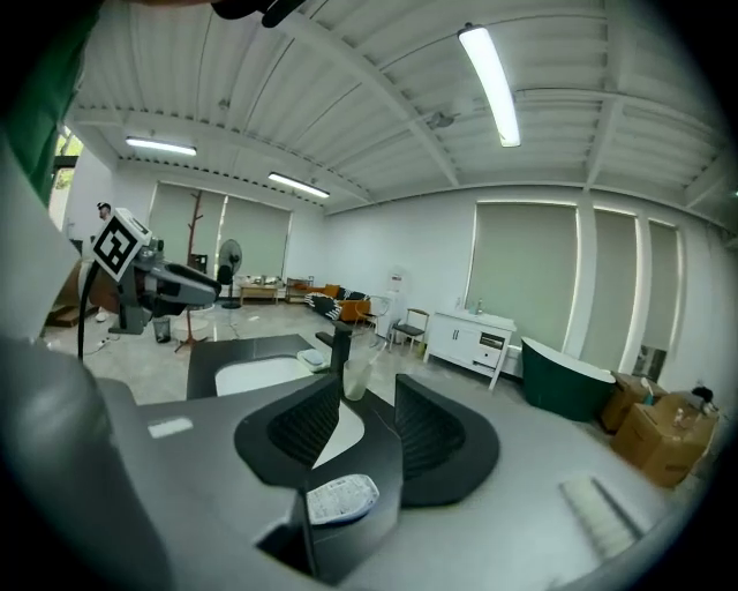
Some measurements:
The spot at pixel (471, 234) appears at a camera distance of 2.37m.
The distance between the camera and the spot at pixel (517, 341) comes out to 1.90m.
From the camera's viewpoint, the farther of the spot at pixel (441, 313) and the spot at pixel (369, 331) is the spot at pixel (369, 331).
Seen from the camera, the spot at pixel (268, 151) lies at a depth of 1.97m.
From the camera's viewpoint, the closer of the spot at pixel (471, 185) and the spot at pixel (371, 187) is the spot at pixel (471, 185).
